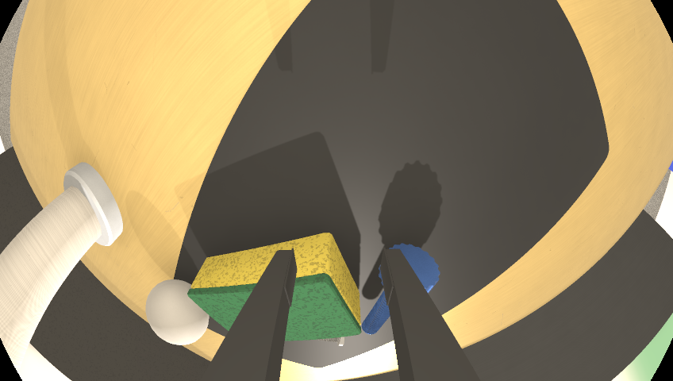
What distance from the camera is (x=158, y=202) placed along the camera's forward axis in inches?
5.50

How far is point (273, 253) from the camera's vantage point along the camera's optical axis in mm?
140

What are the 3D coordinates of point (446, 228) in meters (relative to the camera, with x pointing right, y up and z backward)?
(0.075, -0.026, -0.142)

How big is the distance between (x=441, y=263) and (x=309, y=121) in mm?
142

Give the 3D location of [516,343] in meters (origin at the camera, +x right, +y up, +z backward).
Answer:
(0.437, -0.372, -0.343)

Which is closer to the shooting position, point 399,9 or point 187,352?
point 399,9

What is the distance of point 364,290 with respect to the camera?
0.176 m

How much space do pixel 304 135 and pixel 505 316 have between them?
34.9 centimetres

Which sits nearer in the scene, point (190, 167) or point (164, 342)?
point (190, 167)

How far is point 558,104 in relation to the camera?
0.093 m

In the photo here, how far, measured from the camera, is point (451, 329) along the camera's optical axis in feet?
0.751

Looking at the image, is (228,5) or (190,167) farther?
(190,167)

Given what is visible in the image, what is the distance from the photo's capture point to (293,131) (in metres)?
0.113

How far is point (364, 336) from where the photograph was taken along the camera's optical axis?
223mm

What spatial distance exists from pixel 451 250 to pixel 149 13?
26.1 centimetres

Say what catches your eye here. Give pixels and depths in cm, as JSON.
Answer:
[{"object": "bolt", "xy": [422, 271], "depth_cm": 12.8}, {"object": "ball", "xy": [175, 313], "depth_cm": 14.0}, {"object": "sponge", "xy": [311, 290], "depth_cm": 11.4}]

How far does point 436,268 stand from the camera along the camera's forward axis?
0.433ft
